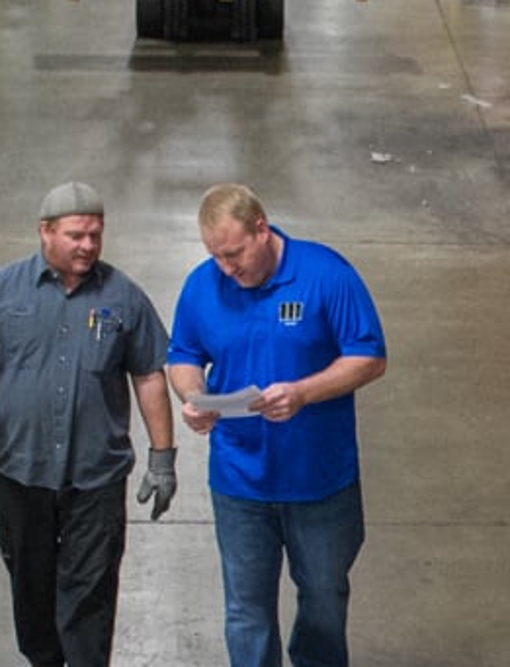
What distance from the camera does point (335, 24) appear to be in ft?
63.0

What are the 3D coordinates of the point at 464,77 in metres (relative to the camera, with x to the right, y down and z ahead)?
(1.64, -2.01, 17.33)

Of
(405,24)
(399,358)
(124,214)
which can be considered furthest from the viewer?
(405,24)

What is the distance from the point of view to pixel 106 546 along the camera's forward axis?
6.95 m

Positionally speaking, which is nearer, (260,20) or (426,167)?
(426,167)

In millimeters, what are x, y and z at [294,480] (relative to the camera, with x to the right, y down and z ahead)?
(119, 447, 6735)

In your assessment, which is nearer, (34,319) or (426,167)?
(34,319)

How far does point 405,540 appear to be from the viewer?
886 cm

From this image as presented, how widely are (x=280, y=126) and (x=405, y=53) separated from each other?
2.78 meters

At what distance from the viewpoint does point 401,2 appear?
790 inches

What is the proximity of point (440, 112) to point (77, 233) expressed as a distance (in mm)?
9803

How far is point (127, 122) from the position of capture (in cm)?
1565

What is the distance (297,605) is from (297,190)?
6844 millimetres

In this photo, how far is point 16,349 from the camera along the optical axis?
6.82 m

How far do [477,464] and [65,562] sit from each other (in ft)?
10.2

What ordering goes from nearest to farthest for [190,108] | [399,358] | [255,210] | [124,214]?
1. [255,210]
2. [399,358]
3. [124,214]
4. [190,108]

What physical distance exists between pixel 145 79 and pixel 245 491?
1053cm

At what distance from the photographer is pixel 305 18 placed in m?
19.4

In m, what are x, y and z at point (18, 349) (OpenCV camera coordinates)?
(-0.73, 0.05, 6.81)

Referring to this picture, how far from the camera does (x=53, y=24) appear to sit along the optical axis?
18.8 metres

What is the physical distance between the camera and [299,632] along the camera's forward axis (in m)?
7.18

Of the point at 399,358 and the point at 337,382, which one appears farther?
the point at 399,358

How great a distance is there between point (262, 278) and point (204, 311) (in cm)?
23
